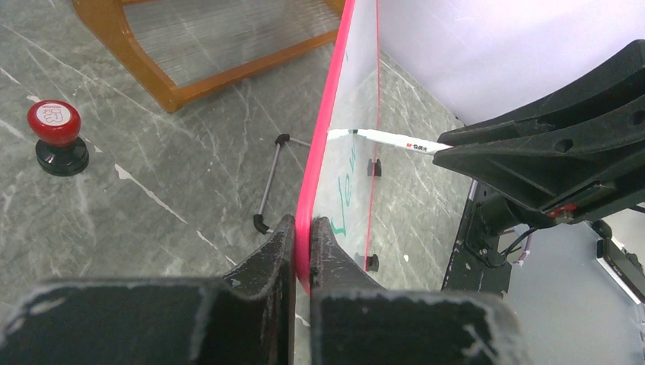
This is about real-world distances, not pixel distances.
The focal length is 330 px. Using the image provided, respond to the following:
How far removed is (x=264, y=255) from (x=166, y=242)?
28.8 centimetres

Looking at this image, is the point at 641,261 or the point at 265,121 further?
the point at 641,261

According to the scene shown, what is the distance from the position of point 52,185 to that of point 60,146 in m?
0.048

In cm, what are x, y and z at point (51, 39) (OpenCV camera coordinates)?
(-32.2, -17.2, 38.6)

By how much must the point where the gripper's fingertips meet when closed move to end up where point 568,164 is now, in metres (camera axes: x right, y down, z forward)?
(0.152, -0.029, 0.043)

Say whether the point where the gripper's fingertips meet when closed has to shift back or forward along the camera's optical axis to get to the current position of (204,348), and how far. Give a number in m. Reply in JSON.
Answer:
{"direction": "back", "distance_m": 0.116}

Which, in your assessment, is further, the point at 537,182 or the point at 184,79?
the point at 184,79

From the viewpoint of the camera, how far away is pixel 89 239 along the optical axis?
1.021 ft

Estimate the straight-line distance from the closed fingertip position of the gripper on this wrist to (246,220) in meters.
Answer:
0.263

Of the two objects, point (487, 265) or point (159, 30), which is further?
point (487, 265)

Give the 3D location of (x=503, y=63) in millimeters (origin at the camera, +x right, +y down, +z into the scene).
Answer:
(393, -262, 704)

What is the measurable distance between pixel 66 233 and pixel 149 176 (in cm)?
9.4

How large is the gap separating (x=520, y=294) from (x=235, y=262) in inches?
19.98

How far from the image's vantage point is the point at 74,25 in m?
0.409

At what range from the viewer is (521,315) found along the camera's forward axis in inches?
21.76

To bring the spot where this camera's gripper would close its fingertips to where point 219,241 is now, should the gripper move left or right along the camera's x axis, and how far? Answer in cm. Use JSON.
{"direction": "left", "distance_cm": 10.9}

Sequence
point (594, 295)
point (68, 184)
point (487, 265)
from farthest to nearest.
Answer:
point (594, 295) > point (487, 265) > point (68, 184)

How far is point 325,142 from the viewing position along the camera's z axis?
0.486 feet

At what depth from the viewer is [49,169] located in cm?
31.6

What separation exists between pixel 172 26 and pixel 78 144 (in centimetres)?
25.1

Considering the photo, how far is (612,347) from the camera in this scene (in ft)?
2.082

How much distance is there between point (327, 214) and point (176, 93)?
322 mm

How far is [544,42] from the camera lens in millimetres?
646

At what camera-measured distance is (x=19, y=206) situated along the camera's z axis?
0.298 meters

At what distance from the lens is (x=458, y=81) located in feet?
2.540

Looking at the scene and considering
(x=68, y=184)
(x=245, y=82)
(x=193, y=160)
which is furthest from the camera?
(x=245, y=82)

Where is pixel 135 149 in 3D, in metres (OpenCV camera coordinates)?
(-0.213, -0.040, 0.373)
